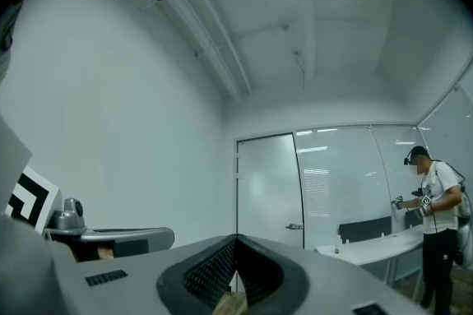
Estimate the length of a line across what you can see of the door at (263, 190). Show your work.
True size ≈ 91.7 cm
Endpoints: (236, 191), (301, 190)
Apparent size = √((301 - 236)² + (191 - 190)²) = 65 px
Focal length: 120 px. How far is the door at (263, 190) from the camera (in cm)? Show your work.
Depth = focal length · true size / apparent size = 120 · 91.7 / 65 = 169.3 cm
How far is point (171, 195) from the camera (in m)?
1.07
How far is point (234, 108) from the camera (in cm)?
229.9
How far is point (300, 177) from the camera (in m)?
1.56
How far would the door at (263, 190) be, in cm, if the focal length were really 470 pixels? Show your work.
Depth = focal length · true size / apparent size = 470 · 91.7 / 65 = 663.1 cm
